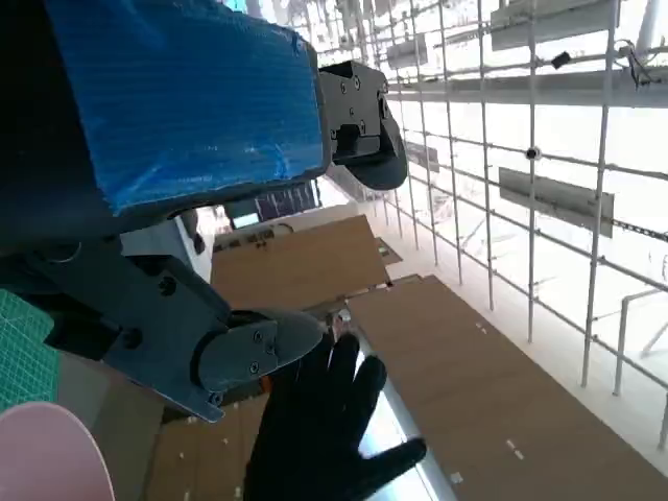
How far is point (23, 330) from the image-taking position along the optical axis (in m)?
0.440
